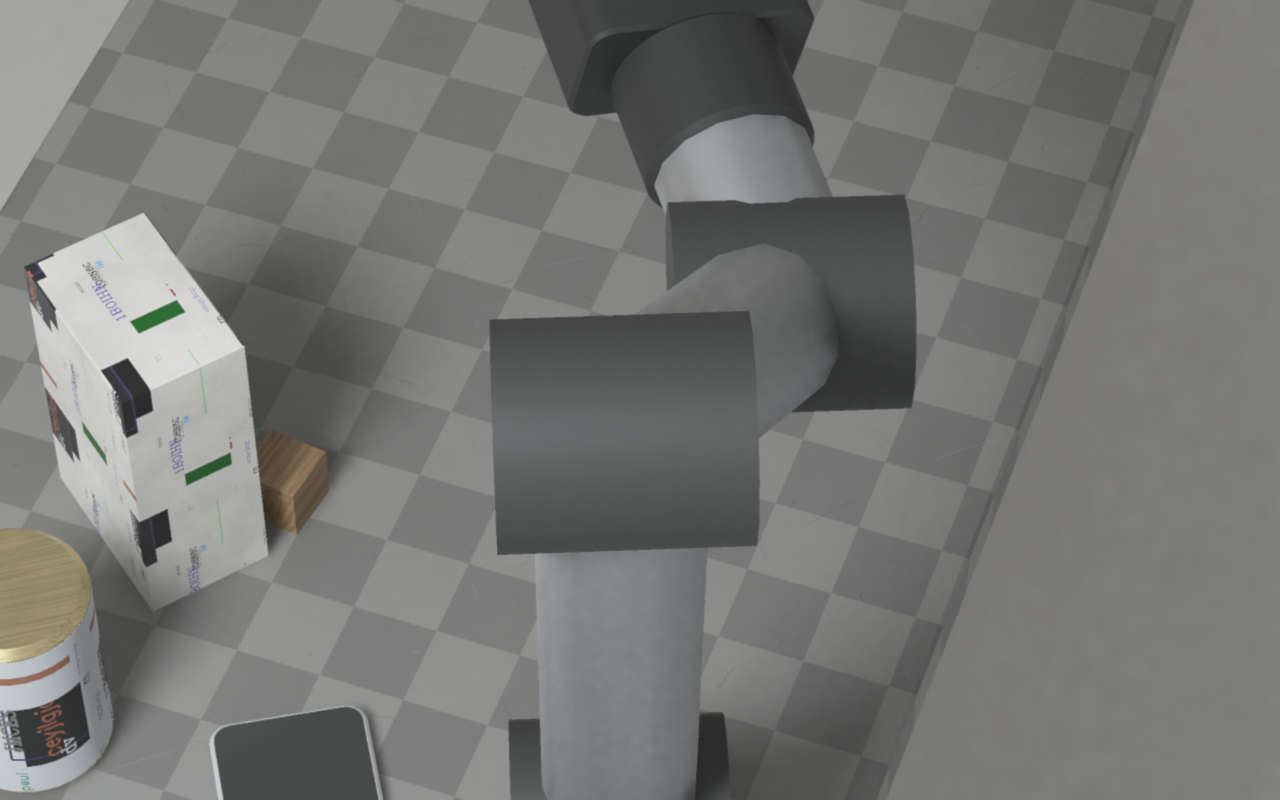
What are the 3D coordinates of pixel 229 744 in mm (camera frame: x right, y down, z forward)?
(-188, 158, 1905)

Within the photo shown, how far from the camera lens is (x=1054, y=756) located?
2806 mm

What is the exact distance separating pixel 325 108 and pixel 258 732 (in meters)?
0.399

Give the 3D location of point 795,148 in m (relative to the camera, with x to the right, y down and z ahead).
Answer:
(0.061, -0.099, 1.636)

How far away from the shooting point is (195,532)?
6.357ft

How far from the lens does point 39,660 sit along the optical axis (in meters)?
1.820

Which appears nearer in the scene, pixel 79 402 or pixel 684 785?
pixel 684 785

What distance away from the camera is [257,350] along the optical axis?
2.064 metres

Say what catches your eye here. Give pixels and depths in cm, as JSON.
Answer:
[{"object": "box", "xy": [149, 409], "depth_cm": 185.5}]

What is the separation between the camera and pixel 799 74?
2183 millimetres

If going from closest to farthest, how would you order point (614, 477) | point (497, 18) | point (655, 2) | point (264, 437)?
point (614, 477)
point (655, 2)
point (264, 437)
point (497, 18)

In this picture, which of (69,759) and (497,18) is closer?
(69,759)

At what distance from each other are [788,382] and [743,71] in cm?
16.1

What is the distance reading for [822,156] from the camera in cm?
214.6

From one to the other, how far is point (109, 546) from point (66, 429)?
0.210ft

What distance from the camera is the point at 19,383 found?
2051 millimetres

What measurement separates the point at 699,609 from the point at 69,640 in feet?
1.215

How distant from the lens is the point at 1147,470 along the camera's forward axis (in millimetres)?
2961
